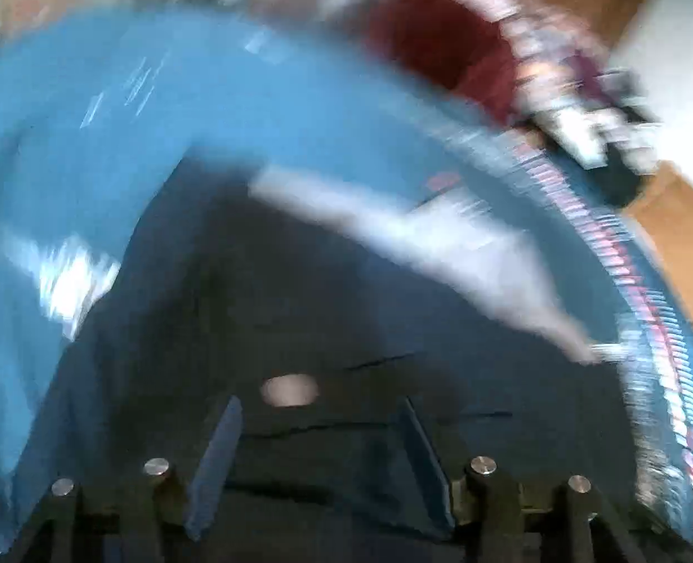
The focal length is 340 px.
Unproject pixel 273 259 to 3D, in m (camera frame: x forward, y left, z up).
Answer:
(0.164, 0.035, 0.011)

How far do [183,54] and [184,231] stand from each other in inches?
11.98

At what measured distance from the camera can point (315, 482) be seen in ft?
0.339

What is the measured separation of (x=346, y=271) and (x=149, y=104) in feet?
0.709

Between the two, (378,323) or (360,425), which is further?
(378,323)

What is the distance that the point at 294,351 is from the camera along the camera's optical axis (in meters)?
0.133

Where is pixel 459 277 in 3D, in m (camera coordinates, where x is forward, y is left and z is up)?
(0.229, -0.078, 0.003)

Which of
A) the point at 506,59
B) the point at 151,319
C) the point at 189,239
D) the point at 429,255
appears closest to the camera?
the point at 151,319

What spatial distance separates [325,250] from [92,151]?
0.167 metres

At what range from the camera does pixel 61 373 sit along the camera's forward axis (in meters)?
0.085

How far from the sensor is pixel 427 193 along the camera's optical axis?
0.339 meters

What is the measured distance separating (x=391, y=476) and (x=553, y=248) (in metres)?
0.459

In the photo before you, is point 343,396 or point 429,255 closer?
point 343,396

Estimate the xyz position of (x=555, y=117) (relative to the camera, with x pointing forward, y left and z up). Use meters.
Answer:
(1.192, -0.931, 0.749)

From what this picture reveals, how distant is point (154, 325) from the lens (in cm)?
11.3

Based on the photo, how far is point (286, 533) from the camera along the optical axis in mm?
89

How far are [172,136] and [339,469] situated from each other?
235mm

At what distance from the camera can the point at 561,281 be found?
383mm

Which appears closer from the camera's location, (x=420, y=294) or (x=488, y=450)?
(x=488, y=450)

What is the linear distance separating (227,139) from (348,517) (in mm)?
254

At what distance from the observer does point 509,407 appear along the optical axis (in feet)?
0.519

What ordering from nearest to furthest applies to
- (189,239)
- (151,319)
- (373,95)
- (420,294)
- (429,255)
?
1. (151,319)
2. (189,239)
3. (420,294)
4. (429,255)
5. (373,95)

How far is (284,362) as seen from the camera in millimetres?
128
